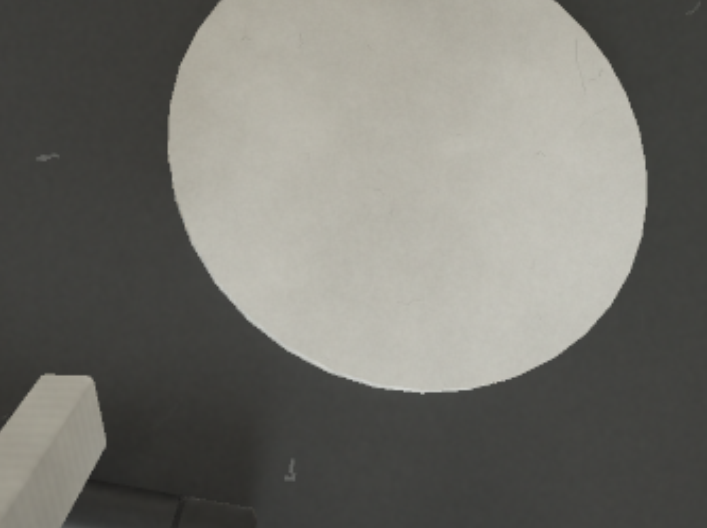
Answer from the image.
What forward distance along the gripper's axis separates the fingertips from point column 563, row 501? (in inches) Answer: about 1 inch
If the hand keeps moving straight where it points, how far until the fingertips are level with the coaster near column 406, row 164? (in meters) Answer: about 0.06 meters
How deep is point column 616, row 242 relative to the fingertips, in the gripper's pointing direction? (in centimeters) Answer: about 6 centimeters
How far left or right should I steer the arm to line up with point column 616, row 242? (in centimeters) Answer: 4 centimeters to the right
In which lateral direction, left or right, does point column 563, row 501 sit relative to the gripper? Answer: right
